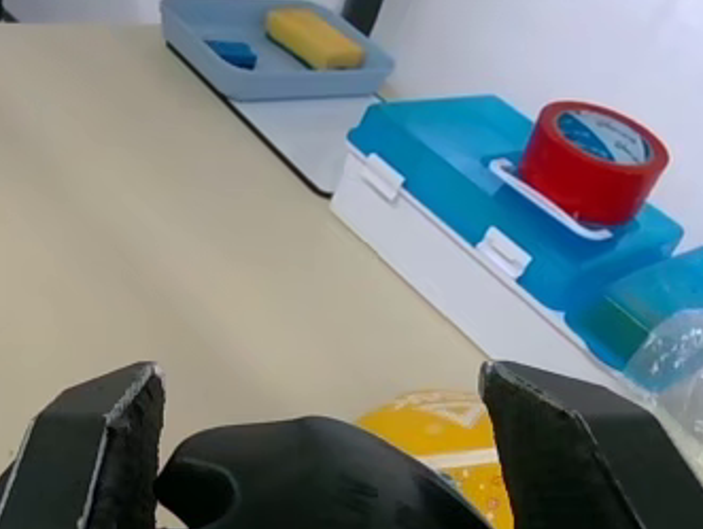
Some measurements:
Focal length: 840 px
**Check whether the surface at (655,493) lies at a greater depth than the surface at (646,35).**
nope

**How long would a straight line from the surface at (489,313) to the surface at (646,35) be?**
approx. 46.5 centimetres

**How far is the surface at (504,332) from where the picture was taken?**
approx. 63.3 centimetres

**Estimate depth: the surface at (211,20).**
approx. 94.6 centimetres

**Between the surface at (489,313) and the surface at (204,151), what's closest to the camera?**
the surface at (489,313)

